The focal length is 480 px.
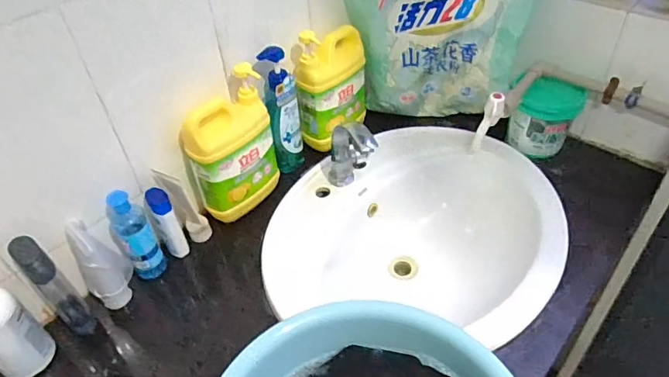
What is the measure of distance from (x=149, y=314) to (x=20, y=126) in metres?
0.357

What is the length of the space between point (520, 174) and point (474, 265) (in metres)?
0.186

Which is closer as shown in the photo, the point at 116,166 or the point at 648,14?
the point at 116,166

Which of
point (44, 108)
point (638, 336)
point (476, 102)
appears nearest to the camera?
point (44, 108)

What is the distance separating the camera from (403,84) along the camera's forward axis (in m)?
0.959

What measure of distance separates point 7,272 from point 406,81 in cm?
73.7

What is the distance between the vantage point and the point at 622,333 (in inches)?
43.34

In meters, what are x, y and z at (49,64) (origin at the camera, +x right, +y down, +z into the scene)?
(-0.348, -0.151, 0.584)

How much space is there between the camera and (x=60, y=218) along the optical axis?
0.661 metres

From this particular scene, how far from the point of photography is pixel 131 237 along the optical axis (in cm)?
70.2

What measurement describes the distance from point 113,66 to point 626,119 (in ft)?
2.864

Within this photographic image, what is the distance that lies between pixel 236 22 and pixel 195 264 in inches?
15.84

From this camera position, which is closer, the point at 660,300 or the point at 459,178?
the point at 459,178

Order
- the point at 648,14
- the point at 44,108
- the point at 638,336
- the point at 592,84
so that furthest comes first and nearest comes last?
the point at 638,336, the point at 592,84, the point at 648,14, the point at 44,108

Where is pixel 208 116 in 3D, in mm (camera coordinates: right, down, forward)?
(-189, -107, 717)

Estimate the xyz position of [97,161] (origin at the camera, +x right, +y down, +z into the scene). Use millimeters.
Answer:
(-334, -38, 673)

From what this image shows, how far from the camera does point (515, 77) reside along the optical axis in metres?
0.888

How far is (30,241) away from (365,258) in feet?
1.704

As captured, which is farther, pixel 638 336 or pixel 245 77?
pixel 638 336

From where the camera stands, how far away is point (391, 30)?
2.958 ft

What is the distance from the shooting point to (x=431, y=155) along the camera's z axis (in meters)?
0.913

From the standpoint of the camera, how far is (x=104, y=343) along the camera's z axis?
72.3 cm

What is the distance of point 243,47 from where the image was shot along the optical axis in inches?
30.25
